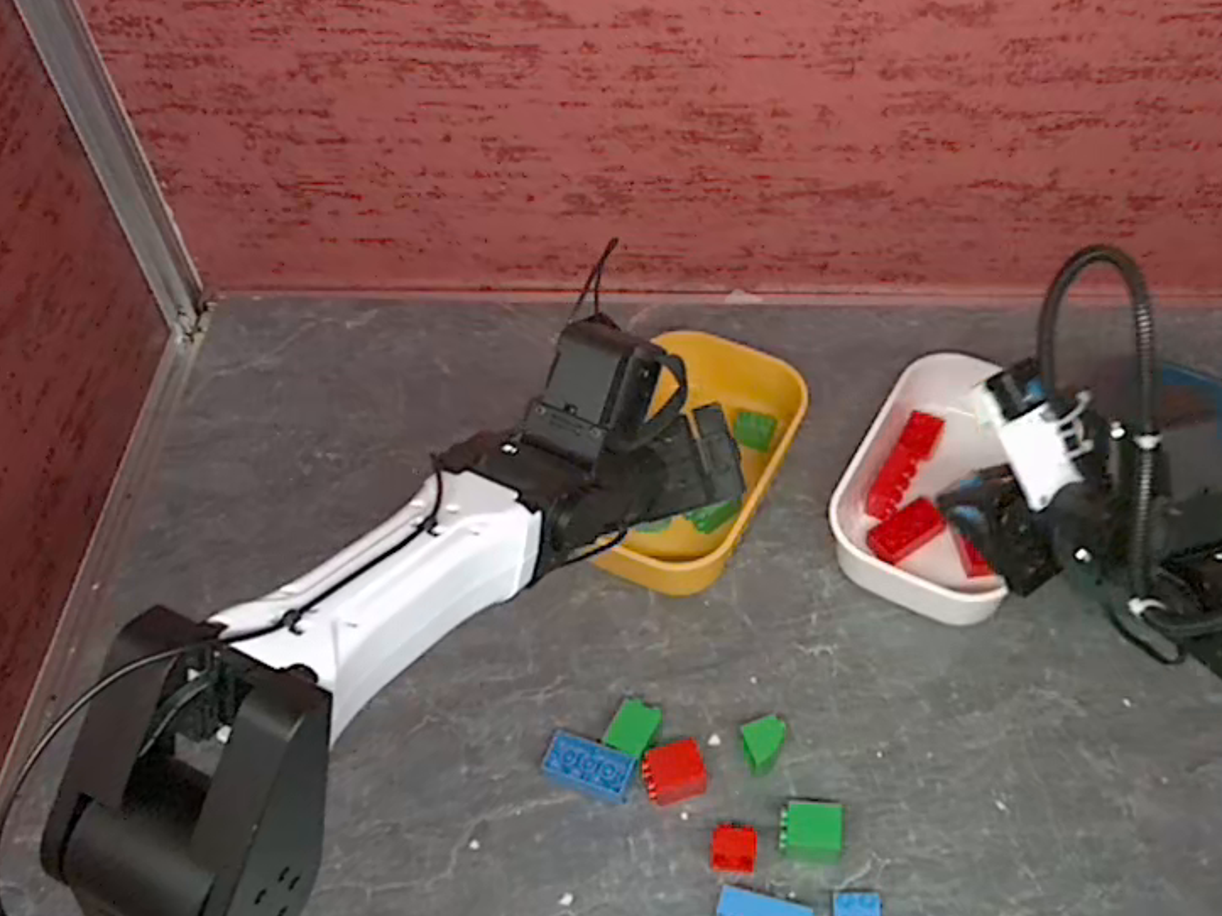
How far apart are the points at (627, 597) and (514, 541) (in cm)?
40.5
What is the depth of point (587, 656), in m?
0.99
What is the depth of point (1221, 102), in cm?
108.2
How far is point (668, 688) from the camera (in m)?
0.97
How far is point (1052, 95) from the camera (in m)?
1.07
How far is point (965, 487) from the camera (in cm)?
89.7
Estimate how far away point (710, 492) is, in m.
0.84
